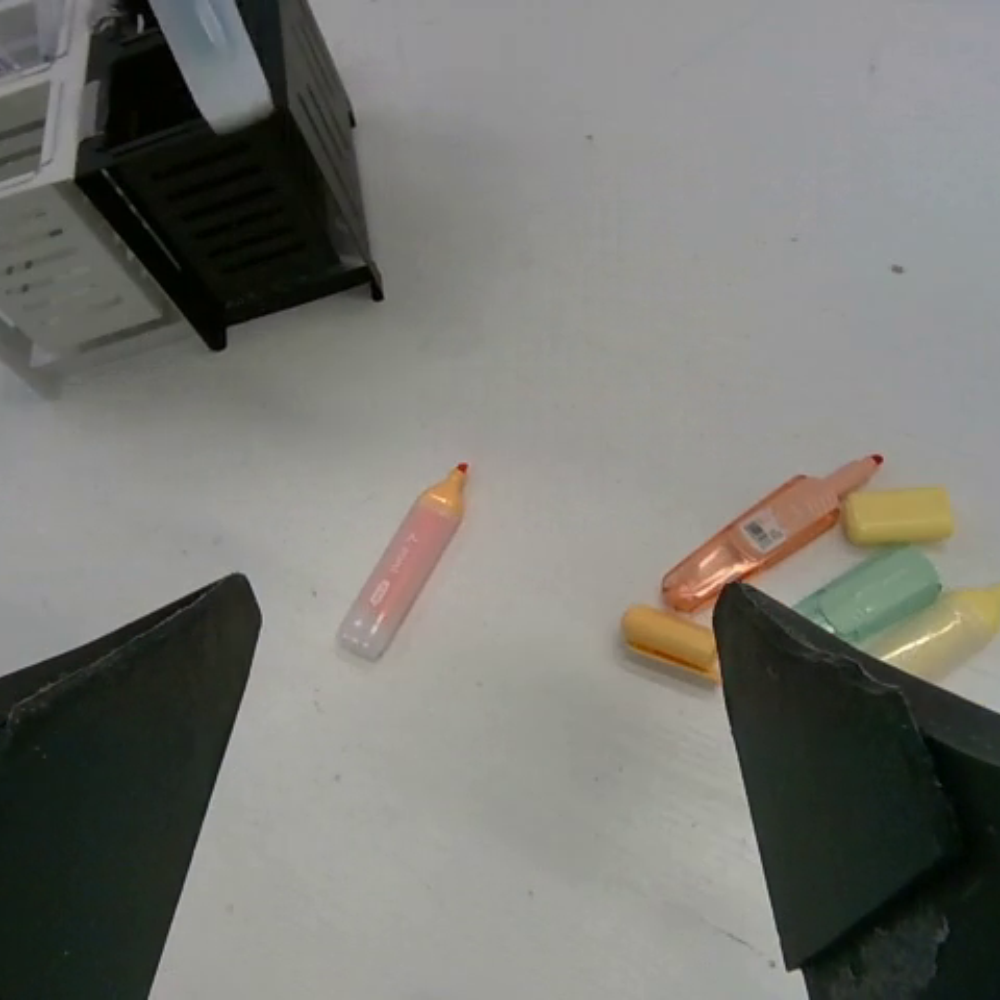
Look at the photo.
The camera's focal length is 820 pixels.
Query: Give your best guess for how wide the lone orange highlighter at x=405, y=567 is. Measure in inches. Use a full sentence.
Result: The width across the lone orange highlighter at x=405, y=567 works out to 0.9 in.
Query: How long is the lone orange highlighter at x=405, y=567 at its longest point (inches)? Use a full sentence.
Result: At full length, the lone orange highlighter at x=405, y=567 measures close to 4.2 in.
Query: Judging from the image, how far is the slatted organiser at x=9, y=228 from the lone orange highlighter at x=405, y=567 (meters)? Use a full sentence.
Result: The actual distance between the slatted organiser at x=9, y=228 and the lone orange highlighter at x=405, y=567 is close to 0.259 m.
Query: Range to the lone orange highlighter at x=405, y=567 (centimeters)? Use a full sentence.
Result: From where the picture was taken, the lone orange highlighter at x=405, y=567 is about 37.9 cm away.
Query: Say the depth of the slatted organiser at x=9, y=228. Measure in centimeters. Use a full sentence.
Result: Seen from the camera, the slatted organiser at x=9, y=228 lies at a depth of 39.7 cm.
